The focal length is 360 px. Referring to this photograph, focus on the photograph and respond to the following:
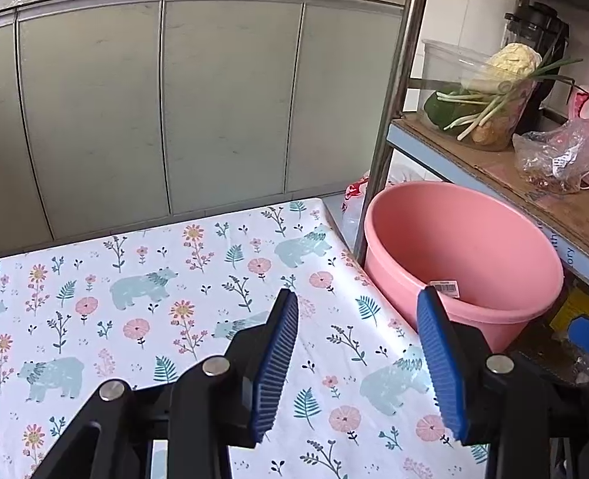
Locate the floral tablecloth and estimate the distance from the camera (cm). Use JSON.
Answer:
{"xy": [86, 313], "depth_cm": 28.0}

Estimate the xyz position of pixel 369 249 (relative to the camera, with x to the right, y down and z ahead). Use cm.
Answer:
(7.1, 1.0, 33.9)

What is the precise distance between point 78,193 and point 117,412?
40.78 inches

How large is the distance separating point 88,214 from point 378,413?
1.008m

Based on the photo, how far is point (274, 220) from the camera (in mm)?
396

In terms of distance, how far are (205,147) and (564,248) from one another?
93.0 cm

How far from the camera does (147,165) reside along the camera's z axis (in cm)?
96.4

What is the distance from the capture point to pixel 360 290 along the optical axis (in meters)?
0.324

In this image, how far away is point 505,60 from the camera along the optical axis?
1.575 feet

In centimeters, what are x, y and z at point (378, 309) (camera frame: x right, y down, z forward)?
(7.1, 6.1, 30.4)

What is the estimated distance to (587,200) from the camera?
1.383 ft

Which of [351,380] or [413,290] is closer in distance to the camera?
[351,380]

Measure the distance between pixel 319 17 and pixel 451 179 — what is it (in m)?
0.682

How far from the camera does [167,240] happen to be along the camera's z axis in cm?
35.5

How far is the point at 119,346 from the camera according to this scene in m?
0.262

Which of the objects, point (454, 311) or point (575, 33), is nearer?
point (454, 311)

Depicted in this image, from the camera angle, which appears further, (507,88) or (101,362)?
(507,88)

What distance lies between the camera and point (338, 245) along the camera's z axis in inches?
14.51
